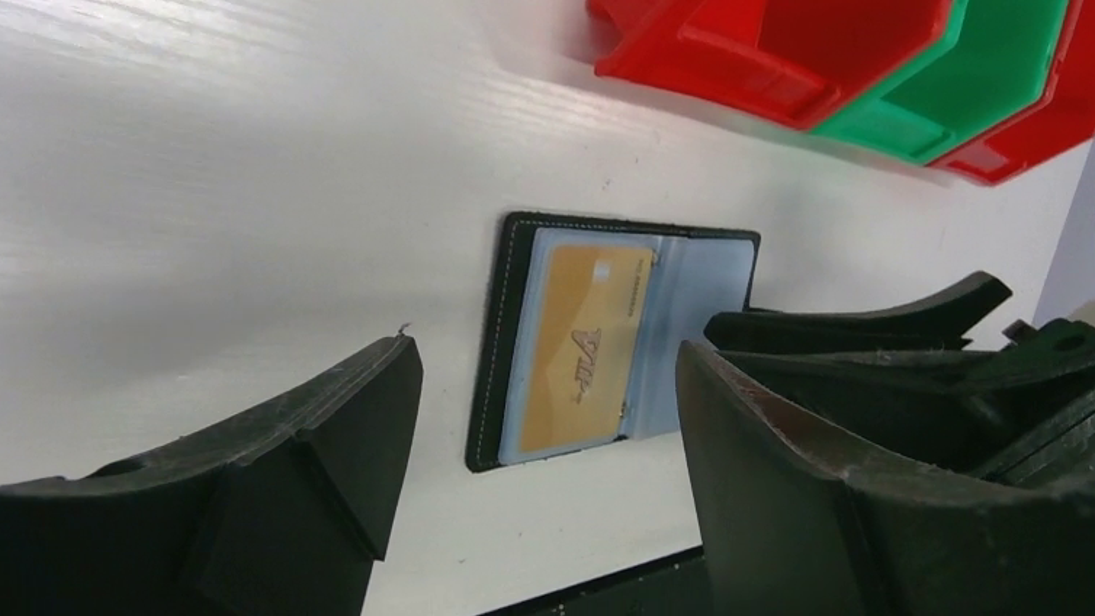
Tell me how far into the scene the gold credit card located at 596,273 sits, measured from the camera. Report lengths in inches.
It's about 10.0 inches away.

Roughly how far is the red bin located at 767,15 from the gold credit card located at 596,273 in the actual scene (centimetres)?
The distance is about 14.4 centimetres.

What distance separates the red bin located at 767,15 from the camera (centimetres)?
I'd say 28.3 centimetres.

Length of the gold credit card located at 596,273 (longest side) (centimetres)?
I'd guess 8.5 centimetres.

